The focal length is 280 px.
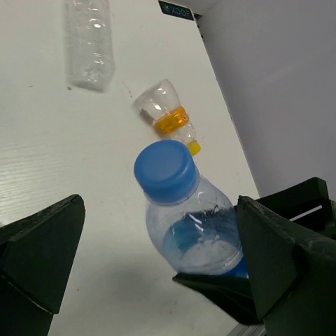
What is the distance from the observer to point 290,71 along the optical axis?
2.010 feet

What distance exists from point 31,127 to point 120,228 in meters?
0.19

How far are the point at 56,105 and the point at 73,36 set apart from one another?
131mm

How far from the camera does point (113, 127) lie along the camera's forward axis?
452 millimetres

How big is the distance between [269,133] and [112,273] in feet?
1.63

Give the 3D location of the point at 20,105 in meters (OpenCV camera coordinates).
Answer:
(-0.198, -0.084, 0.369)

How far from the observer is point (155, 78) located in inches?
21.45

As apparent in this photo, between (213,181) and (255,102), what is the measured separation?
25.7cm

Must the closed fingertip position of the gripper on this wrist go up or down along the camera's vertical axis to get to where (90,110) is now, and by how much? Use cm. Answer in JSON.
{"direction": "up", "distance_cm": 10.9}

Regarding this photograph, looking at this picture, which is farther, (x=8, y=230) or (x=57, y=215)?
(x=57, y=215)

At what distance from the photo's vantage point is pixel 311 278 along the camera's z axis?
0.07 m

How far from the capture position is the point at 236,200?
602 millimetres

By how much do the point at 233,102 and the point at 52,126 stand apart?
0.49 metres

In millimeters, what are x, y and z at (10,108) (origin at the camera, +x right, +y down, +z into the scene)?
(-207, -78, 359)

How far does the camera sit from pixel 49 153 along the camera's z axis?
14.78 inches

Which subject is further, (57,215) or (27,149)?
(27,149)

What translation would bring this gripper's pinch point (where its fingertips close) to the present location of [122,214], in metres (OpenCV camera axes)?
(-0.065, 0.053, 0.270)

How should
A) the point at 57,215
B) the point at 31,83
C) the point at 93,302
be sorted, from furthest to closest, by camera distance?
1. the point at 31,83
2. the point at 93,302
3. the point at 57,215

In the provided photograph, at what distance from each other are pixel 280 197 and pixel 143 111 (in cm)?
32.6

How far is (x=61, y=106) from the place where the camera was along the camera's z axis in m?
0.41

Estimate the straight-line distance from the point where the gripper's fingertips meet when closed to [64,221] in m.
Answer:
0.05

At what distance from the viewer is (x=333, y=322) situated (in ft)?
0.21

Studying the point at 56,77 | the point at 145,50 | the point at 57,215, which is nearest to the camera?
the point at 57,215

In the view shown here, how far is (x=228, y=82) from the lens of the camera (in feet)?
2.39

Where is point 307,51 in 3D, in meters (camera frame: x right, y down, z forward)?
(0.297, -0.248, 0.580)

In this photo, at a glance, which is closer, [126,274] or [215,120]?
[126,274]

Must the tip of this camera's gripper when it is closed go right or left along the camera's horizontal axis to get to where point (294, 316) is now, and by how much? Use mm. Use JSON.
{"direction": "right", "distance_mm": 42}
